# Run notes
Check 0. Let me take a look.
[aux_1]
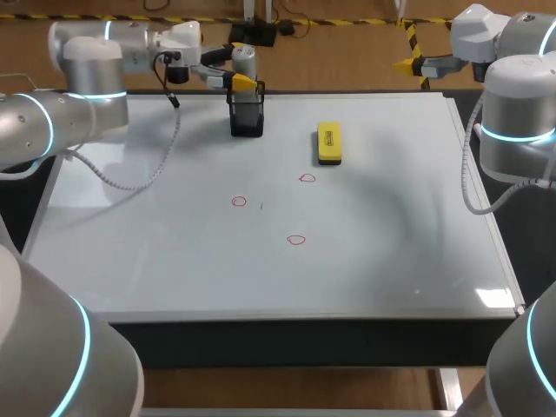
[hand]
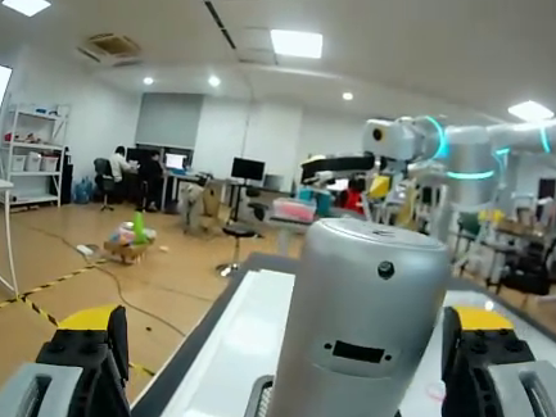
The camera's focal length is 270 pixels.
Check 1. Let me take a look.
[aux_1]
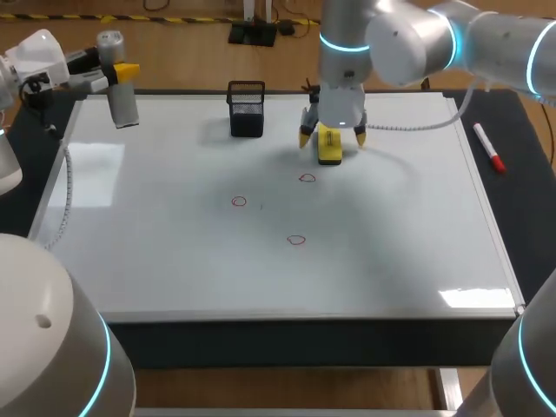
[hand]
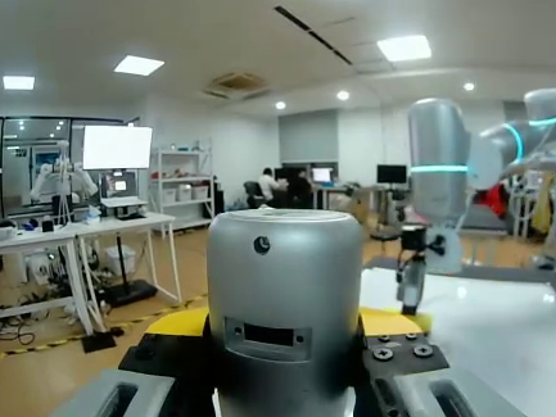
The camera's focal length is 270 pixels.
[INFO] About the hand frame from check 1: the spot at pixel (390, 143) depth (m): 4.70
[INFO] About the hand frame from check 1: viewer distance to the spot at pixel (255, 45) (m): 2.86
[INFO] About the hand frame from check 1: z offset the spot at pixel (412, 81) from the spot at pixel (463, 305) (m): 3.09
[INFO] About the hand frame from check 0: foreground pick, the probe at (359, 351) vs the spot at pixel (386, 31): probe at (359, 351)
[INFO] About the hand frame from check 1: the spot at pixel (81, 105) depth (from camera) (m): 4.07
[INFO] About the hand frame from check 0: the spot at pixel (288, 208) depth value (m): 1.62
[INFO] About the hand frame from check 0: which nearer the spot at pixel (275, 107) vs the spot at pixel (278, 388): spot at pixel (278, 388)
